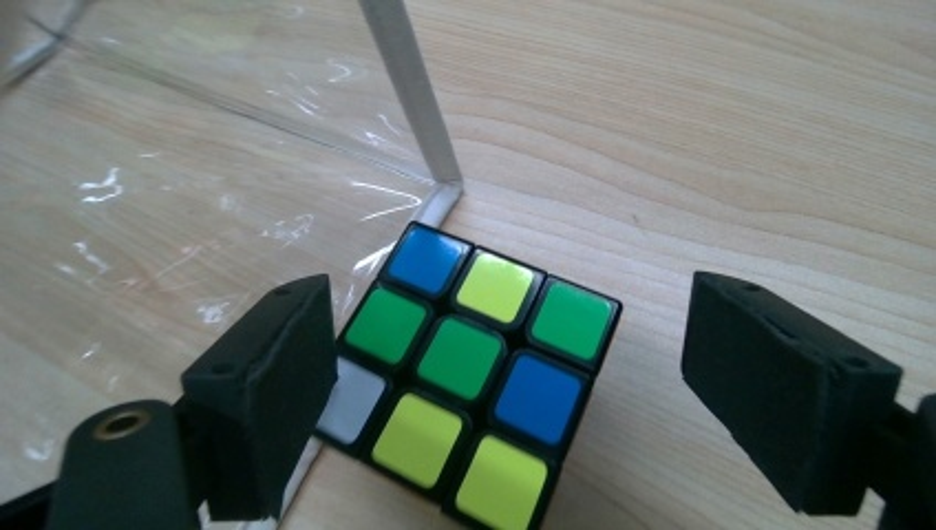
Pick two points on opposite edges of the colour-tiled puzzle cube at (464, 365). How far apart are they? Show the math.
Real size ≈ 6.2 cm
Edge pixels: (415, 490), (509, 256)
Apparent size = √((509 - 415)² + (490 - 256)²) = 252 px
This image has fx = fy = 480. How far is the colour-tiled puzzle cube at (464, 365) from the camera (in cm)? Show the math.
Distance = focal length · real size / apparent size = 480 · 6.2 / 252 = 11.8 cm
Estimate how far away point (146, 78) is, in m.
0.243
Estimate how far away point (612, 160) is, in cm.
20.0
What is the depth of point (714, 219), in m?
0.185
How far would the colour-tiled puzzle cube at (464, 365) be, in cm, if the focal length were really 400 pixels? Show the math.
Distance = focal length · real size / apparent size = 400 · 6.2 / 252 = 9.8 cm
